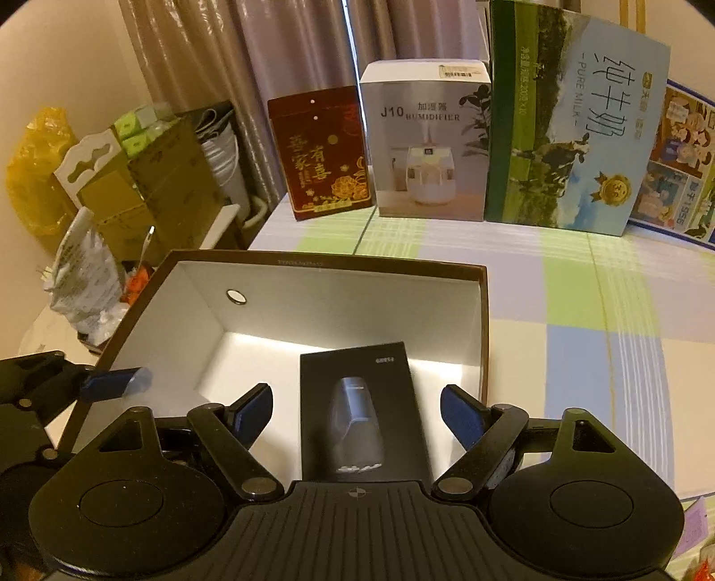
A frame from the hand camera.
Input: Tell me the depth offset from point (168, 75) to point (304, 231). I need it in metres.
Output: -0.664m
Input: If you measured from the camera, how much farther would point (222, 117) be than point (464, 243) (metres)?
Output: 0.681m
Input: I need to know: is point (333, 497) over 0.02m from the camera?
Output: yes
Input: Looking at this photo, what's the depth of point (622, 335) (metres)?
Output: 0.253m
